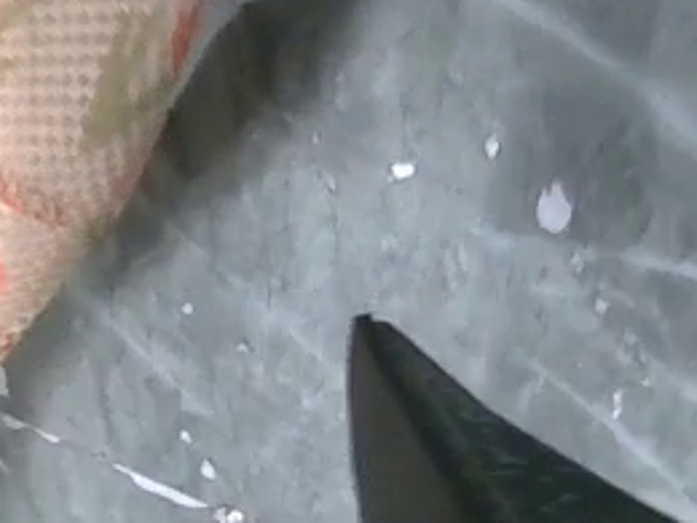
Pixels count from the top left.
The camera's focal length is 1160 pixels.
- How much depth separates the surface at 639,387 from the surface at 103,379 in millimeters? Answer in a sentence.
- Depth difference is 51 mm.
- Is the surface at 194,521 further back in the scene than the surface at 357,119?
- yes
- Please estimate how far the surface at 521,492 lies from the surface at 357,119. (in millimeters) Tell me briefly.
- roughly 137 mm
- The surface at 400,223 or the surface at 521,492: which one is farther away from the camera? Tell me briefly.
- Looks like the surface at 400,223.
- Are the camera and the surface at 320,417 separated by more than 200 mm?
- yes
